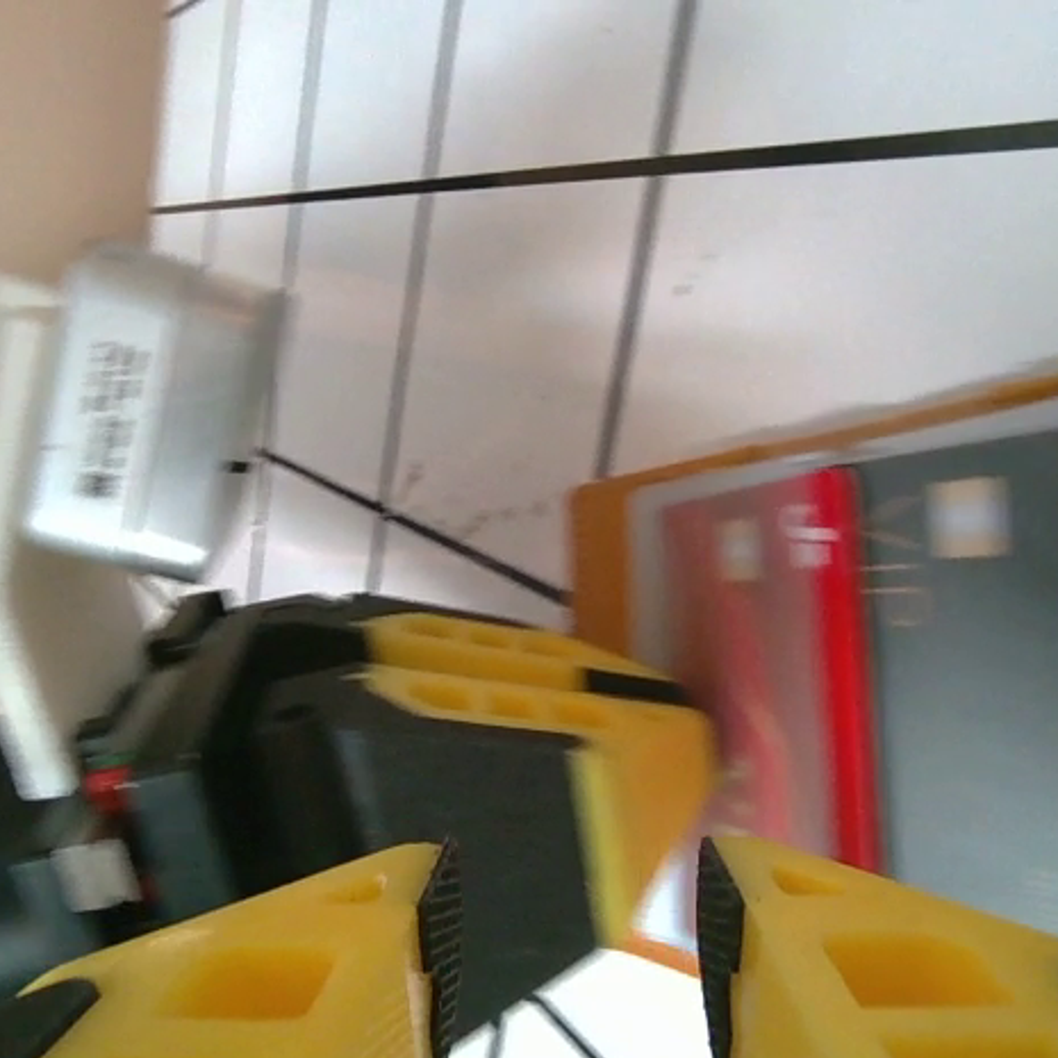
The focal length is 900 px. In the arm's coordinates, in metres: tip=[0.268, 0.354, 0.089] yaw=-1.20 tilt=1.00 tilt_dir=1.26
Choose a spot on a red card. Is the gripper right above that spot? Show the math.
Red card: at (811, 660)
Where the gripper would land: (924, 802)
Error right in the image ≈ -0.018 m
Error up in the image ≈ 0.021 m
Image right, in the arm's axes = (cos(yaw), sin(yaw)) = (cos(-1.20), sin(-1.20)) = (0.362, -0.932)
Image up, in the arm's axes = (-sin(yaw), cos(yaw)) = (0.932, 0.362)
Move = error right · image right + error up · image up = -0.018 · (0.362, -0.932) + 0.021 · (0.932, 0.362) = (0.013, 0.024) m
Target = tip + move = (0.268, 0.354) + (0.013, 0.024) = (0.281, 0.378) m
Length of the move = √(0.013² + 0.024²) = 0.027 m
Lined up (within 0.02 m)? 0.027 ≥ 0.02, so no
